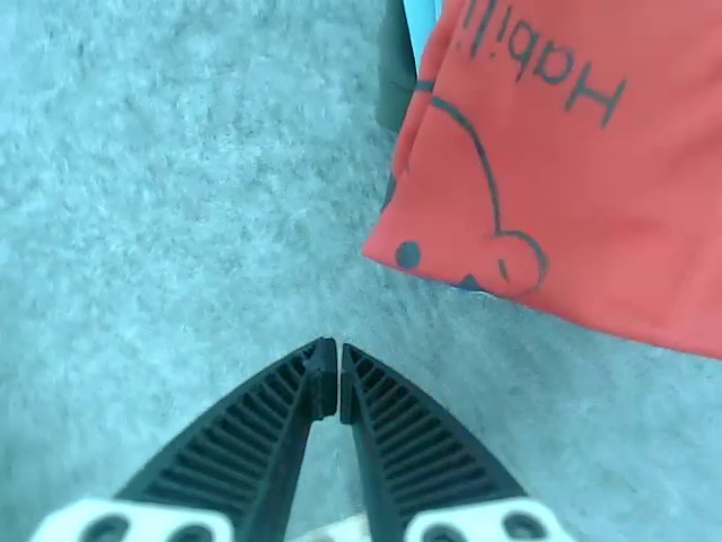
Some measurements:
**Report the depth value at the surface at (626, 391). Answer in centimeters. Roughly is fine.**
Somewhere near 25 centimeters.

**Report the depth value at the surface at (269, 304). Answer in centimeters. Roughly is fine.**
Somewhere near 25 centimeters.

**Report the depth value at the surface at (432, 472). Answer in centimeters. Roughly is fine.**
Somewhere near 9 centimeters.

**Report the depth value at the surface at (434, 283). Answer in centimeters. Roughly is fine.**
Somewhere near 25 centimeters.

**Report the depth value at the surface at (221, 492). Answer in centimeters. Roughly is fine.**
Somewhere near 8 centimeters.

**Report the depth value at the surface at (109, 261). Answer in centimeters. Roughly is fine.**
Somewhere near 25 centimeters.

